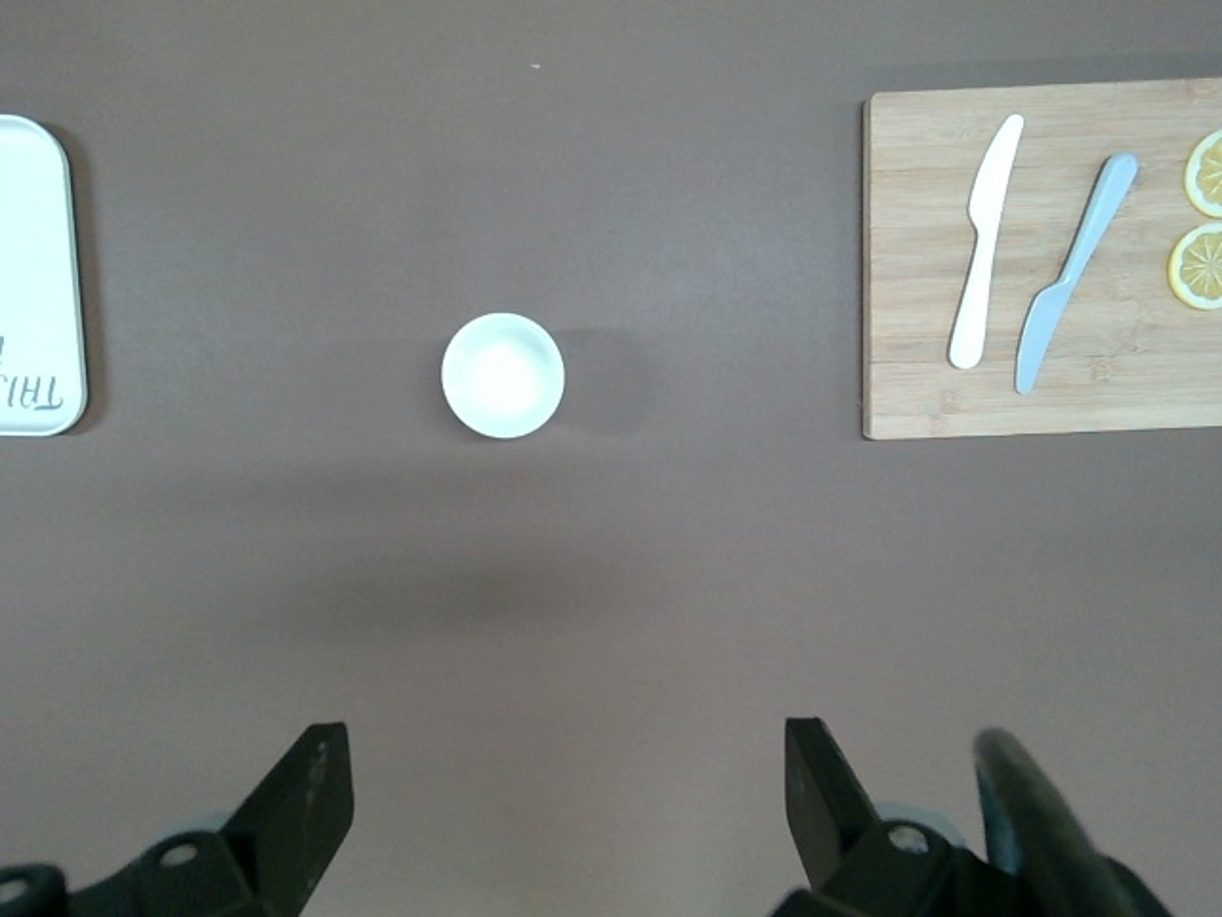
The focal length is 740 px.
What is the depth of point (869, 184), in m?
0.507
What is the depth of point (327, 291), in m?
0.528
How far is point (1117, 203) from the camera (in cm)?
50.5
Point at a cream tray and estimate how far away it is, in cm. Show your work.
Location: (35, 270)
Opposite edges: (44, 128), (44, 436)
Apparent span = 436 - 128 = 308 px
Actual span ≈ 21.4 cm
Depth = focal length · actual span / apparent span = 740 · 21.4 / 308 = 51.4 cm
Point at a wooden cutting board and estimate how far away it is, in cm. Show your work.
Location: (915, 249)
Opposite edges: (1041, 86), (1041, 432)
Apparent span = 432 - 86 = 346 px
Actual span ≈ 23.7 cm
Depth = focal length · actual span / apparent span = 740 · 23.7 / 346 = 50.7 cm
